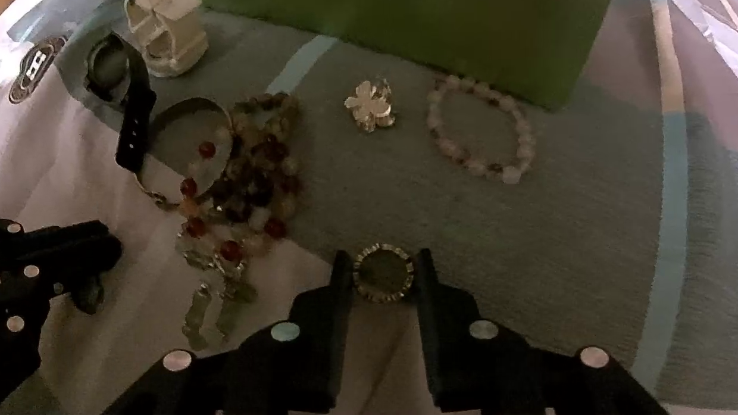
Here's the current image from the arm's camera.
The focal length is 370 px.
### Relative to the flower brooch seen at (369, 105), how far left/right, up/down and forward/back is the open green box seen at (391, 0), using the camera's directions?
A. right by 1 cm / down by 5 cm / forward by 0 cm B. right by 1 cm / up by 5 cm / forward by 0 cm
B. right by 1 cm / up by 5 cm / forward by 0 cm

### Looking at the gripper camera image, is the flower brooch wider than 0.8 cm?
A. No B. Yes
B. Yes

